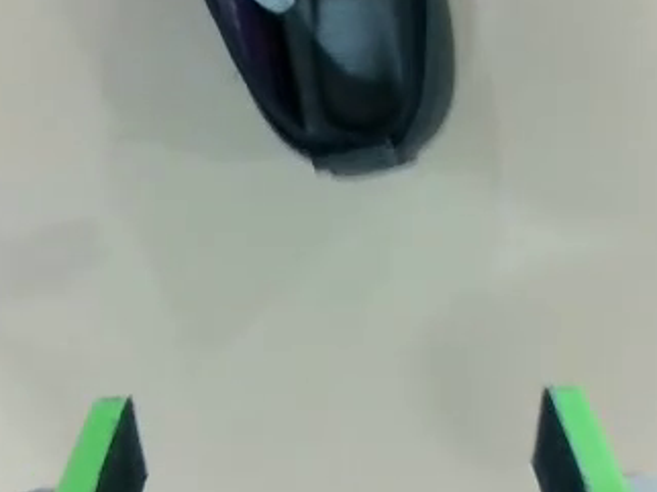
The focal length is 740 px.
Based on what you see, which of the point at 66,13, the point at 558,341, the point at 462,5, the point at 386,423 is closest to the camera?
the point at 462,5

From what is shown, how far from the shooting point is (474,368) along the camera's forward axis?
347 millimetres

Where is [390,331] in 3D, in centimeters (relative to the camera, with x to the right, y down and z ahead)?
(2.9, 4.0, 34.6)

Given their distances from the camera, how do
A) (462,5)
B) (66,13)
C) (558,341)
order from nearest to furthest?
(462,5)
(66,13)
(558,341)

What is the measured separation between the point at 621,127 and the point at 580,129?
0.018 meters

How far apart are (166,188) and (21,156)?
0.076 meters

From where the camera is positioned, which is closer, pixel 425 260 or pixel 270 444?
pixel 425 260

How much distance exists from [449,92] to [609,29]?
8.6 centimetres

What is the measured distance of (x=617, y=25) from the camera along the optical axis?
28.3 cm

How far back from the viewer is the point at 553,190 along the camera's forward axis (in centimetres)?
31.1

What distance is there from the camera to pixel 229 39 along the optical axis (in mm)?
223

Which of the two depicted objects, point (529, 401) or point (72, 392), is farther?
point (72, 392)

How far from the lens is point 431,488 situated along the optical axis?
1.235ft

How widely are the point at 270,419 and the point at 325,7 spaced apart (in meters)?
0.222

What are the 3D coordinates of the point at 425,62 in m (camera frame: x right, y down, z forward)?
(0.030, -0.057, 0.226)

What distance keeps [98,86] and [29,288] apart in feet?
0.378

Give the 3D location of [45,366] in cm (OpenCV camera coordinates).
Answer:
(-15.2, 6.6, 37.9)

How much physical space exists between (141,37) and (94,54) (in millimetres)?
24

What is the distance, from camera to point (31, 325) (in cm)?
37.1

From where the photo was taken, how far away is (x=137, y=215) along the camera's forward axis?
340 mm

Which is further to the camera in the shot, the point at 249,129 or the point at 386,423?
the point at 386,423

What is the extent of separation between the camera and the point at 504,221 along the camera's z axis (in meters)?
0.319

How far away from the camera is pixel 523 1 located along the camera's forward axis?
285 mm
